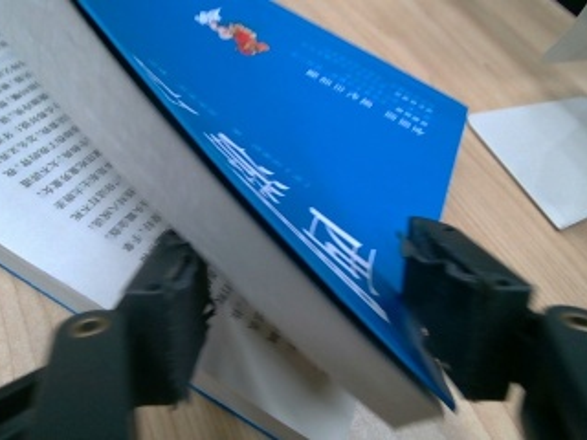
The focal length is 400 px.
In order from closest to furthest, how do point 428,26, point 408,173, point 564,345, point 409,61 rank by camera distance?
point 564,345 < point 408,173 < point 409,61 < point 428,26

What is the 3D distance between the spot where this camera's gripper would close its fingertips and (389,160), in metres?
0.058

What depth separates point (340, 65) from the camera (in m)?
0.182

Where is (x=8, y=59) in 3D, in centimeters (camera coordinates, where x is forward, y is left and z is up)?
(15.7, 11.8, 6.6)

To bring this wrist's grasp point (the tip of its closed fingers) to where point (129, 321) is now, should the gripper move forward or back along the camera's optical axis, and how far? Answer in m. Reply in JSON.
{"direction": "back", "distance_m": 0.047}

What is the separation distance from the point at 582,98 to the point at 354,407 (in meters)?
0.299

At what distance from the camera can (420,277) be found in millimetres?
88

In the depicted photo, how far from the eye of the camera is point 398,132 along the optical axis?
16.4cm

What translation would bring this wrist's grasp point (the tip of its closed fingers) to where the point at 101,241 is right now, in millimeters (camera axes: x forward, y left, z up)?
(15, 66, 0)

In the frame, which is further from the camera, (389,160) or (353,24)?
(353,24)

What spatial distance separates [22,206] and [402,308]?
0.121 meters

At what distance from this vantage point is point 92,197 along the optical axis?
0.135 metres

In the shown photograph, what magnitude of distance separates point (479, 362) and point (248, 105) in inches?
4.06

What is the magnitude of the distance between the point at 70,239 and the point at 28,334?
31mm

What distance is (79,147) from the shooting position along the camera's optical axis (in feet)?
0.475

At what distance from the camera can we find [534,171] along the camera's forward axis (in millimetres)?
233

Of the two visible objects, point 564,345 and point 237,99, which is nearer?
point 564,345

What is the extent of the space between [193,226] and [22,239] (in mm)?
78

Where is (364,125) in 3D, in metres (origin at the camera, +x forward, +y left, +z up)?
(0.160, -0.028, 0.038)

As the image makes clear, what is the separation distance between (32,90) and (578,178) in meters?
0.286

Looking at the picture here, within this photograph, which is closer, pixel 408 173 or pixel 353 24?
pixel 408 173

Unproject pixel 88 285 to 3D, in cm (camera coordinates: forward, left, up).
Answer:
(11.9, 6.3, -2.0)

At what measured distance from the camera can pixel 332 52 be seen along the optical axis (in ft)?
0.615

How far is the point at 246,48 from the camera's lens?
0.167 m

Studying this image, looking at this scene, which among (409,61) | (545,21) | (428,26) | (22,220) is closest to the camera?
(22,220)

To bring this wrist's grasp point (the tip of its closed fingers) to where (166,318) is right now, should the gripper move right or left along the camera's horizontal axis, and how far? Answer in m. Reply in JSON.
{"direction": "left", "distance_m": 0.024}

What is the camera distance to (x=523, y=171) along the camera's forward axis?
230mm
